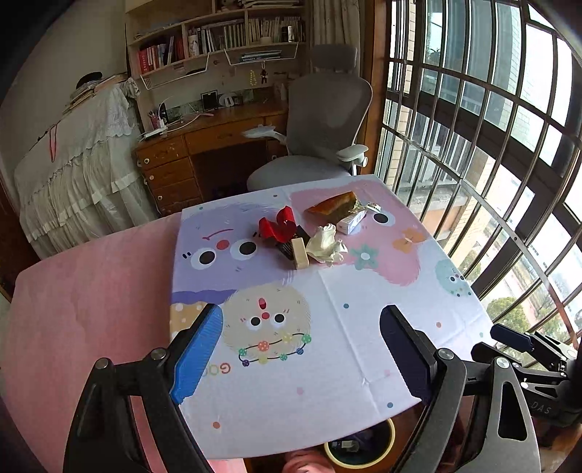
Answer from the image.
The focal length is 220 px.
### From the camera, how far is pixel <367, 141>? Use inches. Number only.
47.7

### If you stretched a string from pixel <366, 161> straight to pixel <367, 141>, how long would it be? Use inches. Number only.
7.2

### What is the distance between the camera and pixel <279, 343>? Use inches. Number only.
17.5

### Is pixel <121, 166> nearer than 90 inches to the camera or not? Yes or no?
Yes.

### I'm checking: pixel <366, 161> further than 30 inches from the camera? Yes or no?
Yes.

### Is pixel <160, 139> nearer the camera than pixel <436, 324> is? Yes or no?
No.

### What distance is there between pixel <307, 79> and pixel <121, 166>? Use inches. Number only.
55.7

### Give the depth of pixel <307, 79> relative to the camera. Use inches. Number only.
42.7

